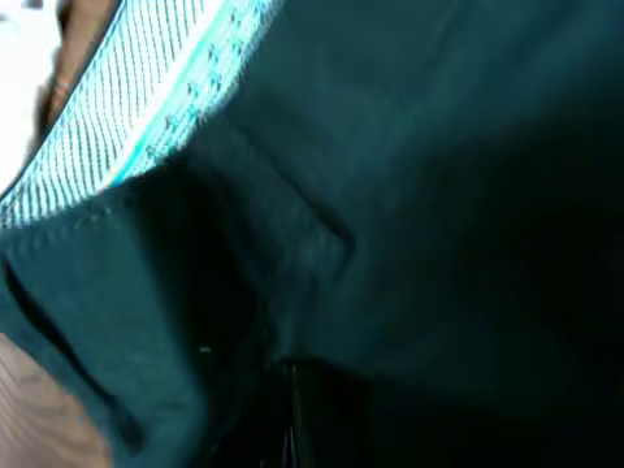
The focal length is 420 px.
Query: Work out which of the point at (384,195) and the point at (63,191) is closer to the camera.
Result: point at (384,195)
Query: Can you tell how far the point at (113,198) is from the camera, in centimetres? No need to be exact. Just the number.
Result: 17
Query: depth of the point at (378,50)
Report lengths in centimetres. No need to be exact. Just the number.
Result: 15
